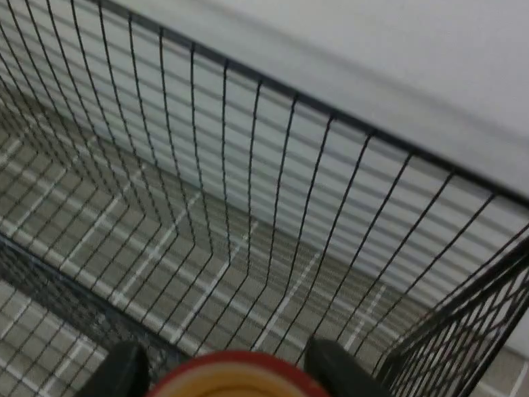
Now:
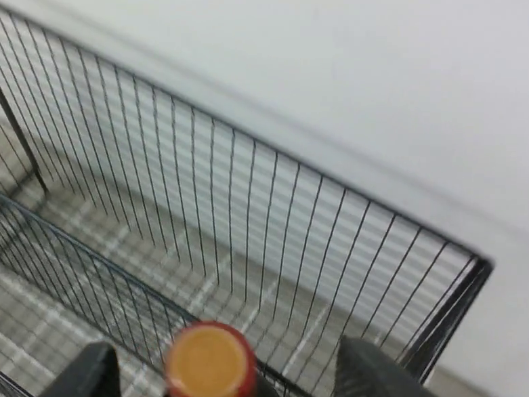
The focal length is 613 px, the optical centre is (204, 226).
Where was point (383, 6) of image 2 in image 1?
out of view
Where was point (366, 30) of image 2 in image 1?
out of view
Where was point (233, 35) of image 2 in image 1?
out of view
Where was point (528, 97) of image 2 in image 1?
out of view
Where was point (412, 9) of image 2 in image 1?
out of view
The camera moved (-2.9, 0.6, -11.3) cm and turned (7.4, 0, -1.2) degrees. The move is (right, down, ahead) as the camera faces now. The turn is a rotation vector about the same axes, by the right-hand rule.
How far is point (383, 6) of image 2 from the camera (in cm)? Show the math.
Same point in image 1: out of view, so can't triangulate
Estimated depth ≈ 26.5 cm
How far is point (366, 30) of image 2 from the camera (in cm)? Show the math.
Same point in image 1: out of view, so can't triangulate
Estimated depth ≈ 28.2 cm
